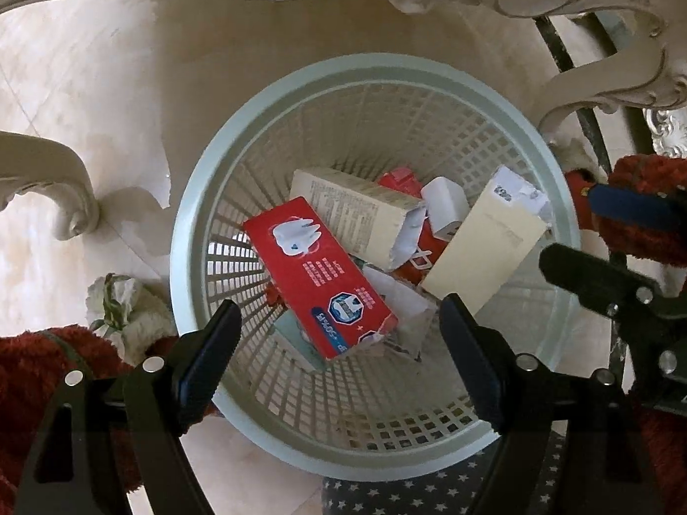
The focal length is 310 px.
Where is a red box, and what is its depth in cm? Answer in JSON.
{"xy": [335, 303], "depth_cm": 16.6}
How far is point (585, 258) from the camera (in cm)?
8.3
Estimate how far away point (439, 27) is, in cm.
44.1
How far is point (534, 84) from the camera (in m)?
0.463
